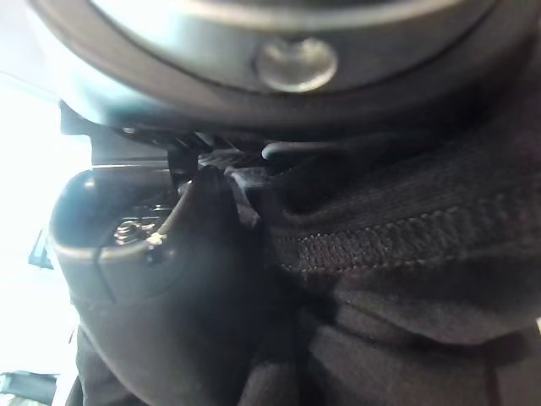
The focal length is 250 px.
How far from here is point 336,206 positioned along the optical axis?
6.3 cm

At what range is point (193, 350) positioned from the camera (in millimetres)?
61

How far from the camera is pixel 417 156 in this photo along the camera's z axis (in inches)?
2.22

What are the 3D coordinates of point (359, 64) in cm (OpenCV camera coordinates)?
(1.4, -2.4, 4.2)

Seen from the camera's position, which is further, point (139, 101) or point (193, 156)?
point (193, 156)

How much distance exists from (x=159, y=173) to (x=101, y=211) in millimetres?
15

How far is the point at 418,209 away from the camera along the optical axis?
0.059 m

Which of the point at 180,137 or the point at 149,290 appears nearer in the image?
the point at 149,290

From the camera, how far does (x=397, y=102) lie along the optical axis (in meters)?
0.043

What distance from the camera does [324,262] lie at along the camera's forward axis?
2.57 inches

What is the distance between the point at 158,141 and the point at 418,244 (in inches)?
2.82

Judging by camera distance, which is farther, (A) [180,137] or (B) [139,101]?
(A) [180,137]

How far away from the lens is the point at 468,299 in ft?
0.202

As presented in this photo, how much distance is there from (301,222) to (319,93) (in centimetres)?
3.3

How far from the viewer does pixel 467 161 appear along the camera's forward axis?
4.4 cm

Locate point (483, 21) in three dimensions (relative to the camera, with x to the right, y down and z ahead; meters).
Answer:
(0.030, -0.027, 0.036)

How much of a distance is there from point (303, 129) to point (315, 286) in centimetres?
4.1

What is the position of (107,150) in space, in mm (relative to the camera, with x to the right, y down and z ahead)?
(-42, -14, 63)

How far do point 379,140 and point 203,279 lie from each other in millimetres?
53

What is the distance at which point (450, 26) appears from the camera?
0.031 m
